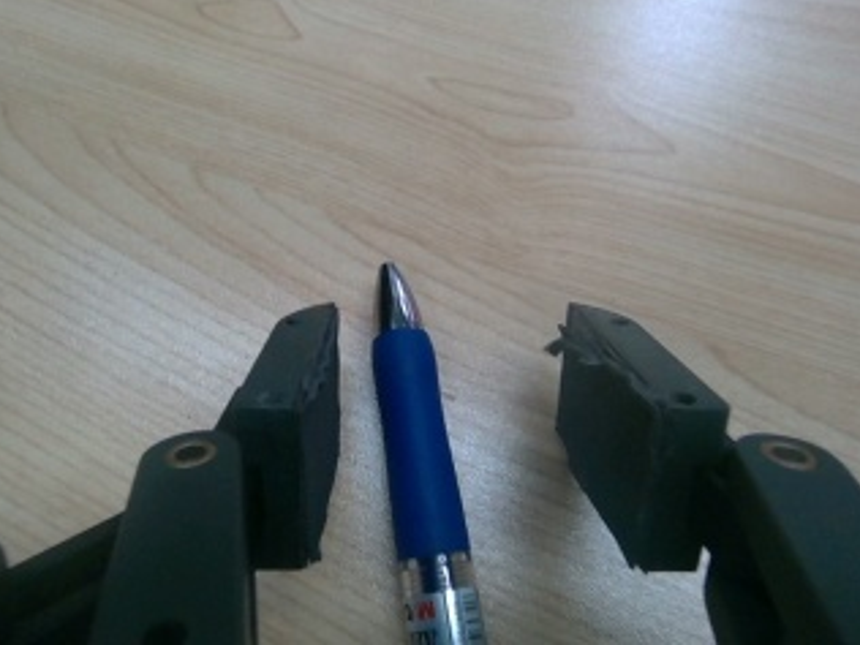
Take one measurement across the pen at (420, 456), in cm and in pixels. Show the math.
Real size ≈ 1.0 cm
Edges: (389, 462), (450, 451)
Size in the image = √((450 - 389)² + (462 - 451)²) = 62 px
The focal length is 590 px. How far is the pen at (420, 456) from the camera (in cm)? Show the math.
Distance from the camera = focal length × real size / size in the image = 590 × 1.0 / 62 = 9.5 cm
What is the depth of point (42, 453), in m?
0.11
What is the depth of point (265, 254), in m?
0.13
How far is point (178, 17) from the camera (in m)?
0.16
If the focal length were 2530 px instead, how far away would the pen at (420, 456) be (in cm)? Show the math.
Distance from the camera = focal length × real size / size in the image = 2530 × 1.0 / 62 = 40.8 cm
